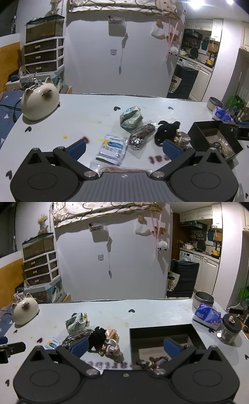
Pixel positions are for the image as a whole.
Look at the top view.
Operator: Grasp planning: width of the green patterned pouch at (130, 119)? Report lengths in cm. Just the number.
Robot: 7.4
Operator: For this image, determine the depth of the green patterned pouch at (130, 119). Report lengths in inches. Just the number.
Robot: 14.7
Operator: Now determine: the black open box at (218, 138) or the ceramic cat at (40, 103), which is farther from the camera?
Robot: black open box
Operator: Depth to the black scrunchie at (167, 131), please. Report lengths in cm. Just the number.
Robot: 33.6
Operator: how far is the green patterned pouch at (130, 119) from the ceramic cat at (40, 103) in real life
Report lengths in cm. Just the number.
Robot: 32.2
